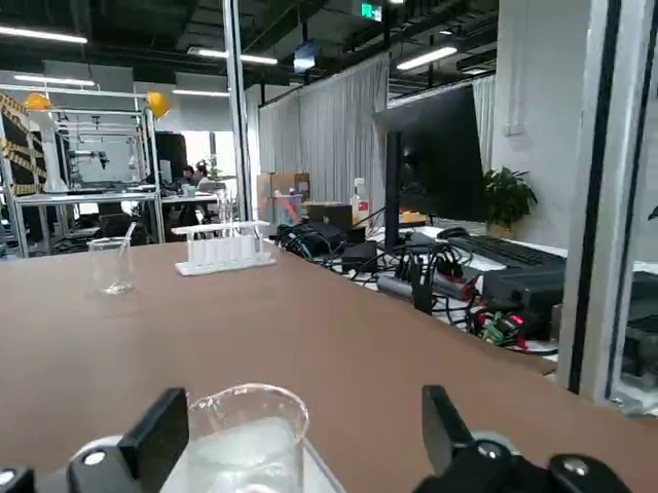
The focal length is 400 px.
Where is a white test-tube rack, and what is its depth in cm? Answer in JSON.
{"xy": [236, 251], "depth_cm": 93.6}
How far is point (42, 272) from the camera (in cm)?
95.5
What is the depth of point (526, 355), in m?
0.46
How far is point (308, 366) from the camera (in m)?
0.45
